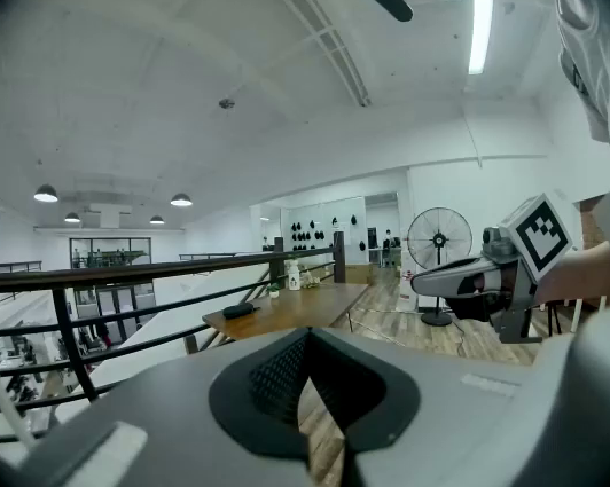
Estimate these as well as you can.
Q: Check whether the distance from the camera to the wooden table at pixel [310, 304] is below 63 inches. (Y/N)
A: Y
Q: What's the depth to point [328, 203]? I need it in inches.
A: 187.6 inches
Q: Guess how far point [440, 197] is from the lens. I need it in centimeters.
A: 193.2 centimeters
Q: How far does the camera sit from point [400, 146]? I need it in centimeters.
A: 215.5 centimeters
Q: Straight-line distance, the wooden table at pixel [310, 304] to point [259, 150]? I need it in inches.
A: 140.9 inches
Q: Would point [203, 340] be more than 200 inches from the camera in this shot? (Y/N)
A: N
